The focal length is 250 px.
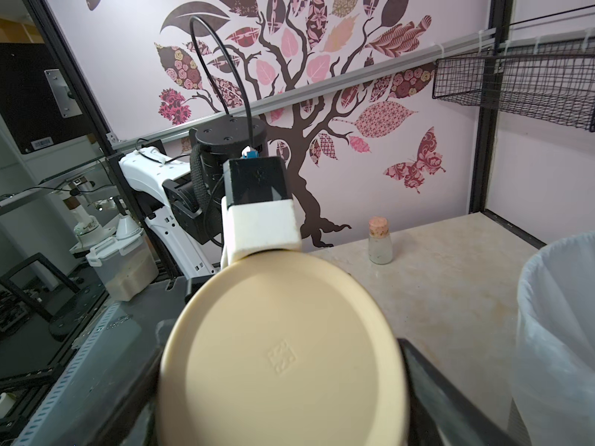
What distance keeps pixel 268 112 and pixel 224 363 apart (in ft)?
2.207

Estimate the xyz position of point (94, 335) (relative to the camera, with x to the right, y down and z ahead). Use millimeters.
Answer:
(-588, 301, 696)

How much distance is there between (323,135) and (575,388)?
2.103 ft

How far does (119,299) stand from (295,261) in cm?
93.5

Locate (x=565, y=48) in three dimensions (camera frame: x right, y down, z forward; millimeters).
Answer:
(495, -302, 484)

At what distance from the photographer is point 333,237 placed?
2.856 ft

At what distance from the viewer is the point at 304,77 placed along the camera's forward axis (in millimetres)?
633

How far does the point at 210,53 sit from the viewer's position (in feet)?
1.922

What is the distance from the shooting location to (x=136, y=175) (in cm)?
39.4

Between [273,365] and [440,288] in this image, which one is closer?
[273,365]

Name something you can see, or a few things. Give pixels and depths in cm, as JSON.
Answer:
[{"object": "lid", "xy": [282, 355], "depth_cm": 7.8}]

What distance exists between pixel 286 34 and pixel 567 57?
545 mm

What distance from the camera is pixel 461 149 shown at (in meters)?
0.761

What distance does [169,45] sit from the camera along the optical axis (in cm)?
56.8

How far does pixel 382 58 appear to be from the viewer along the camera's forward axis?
2.074 ft

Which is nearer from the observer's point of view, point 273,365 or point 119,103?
point 273,365

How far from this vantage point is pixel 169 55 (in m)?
0.577

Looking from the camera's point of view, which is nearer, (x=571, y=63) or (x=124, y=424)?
(x=124, y=424)
